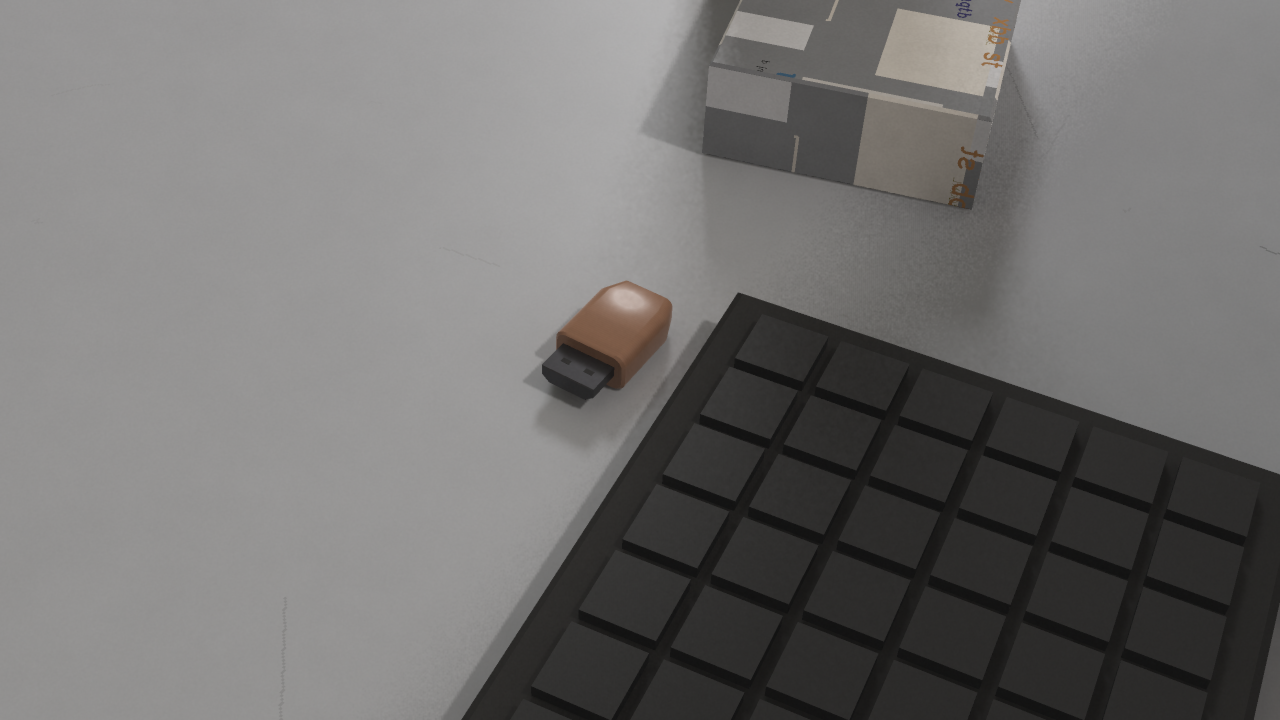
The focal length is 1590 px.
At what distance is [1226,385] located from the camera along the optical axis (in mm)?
373

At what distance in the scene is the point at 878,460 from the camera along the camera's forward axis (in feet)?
1.08

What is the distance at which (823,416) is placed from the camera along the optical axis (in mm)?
337

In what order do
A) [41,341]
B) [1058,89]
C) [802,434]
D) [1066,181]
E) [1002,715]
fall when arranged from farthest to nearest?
[1058,89] → [1066,181] → [41,341] → [802,434] → [1002,715]

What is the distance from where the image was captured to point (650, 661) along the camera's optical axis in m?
0.29

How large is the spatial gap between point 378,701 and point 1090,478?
0.15m

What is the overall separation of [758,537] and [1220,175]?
0.648 ft

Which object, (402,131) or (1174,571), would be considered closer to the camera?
(1174,571)

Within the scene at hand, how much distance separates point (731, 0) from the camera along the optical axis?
485 mm

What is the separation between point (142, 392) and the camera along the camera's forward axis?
35.8cm

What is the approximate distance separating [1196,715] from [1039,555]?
1.73 inches

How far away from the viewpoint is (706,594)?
302 mm

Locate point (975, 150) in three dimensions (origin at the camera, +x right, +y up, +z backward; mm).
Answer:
(85, 53, -403)

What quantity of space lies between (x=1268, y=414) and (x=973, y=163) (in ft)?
0.31

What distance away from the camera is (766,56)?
411mm

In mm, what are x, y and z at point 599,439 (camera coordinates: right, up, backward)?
(-9, -18, -353)

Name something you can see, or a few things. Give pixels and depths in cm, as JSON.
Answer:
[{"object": "plug", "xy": [609, 340], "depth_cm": 36.1}]
